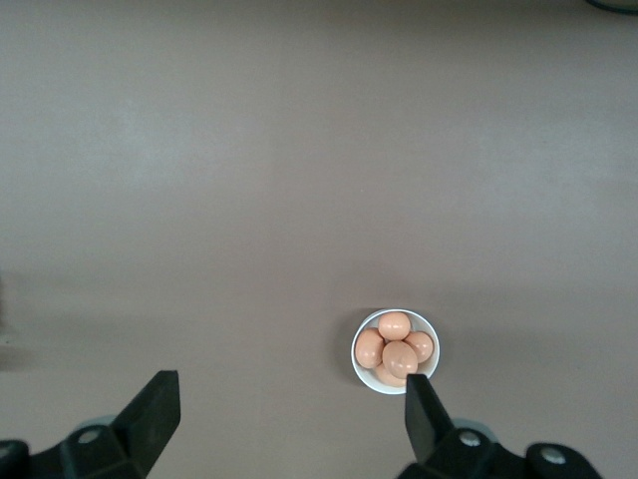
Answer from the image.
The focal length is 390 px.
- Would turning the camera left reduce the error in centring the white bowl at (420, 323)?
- No
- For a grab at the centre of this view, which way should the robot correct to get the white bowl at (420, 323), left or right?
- Right
